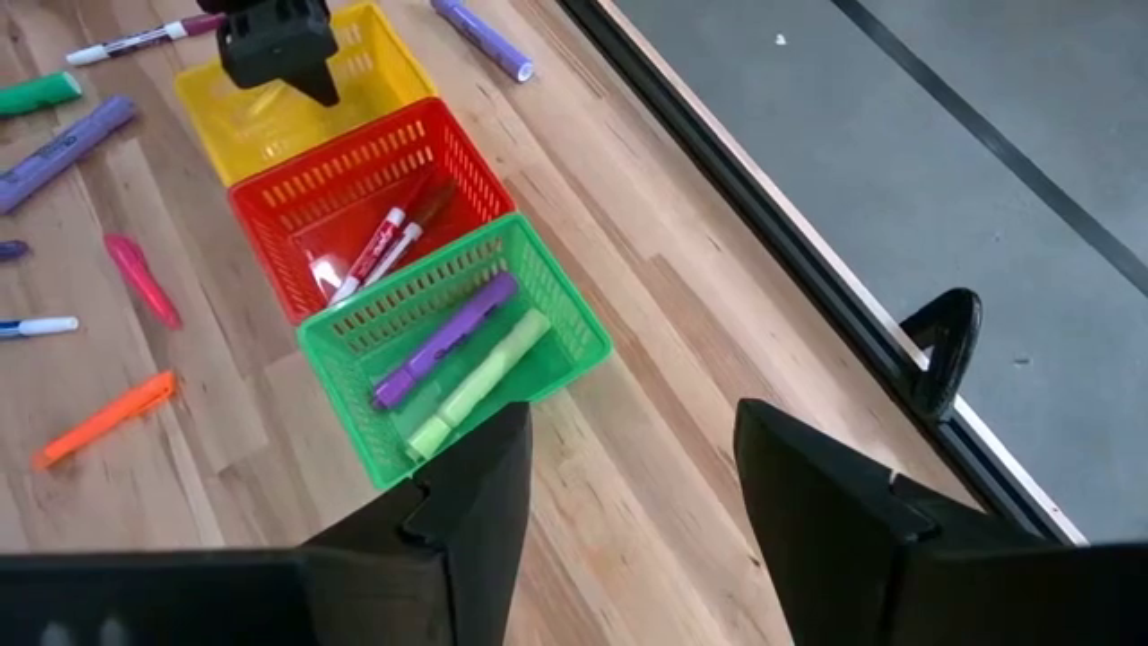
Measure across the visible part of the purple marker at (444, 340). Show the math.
Actual span ≈ 12.1 cm
Edges: (375, 406), (512, 276)
Span in the image = sqrt((512 - 375)^2 + (406 - 276)^2) = 189 px
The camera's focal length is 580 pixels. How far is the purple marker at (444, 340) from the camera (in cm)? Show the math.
Depth = focal length * actual span / span in the image = 580 * 12.1 / 189 = 37.1 cm
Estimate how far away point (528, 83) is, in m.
0.484
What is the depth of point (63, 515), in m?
0.341
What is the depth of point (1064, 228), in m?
1.489
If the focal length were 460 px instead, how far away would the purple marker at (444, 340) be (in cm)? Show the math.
Depth = focal length * actual span / span in the image = 460 * 12.1 / 189 = 29.4 cm
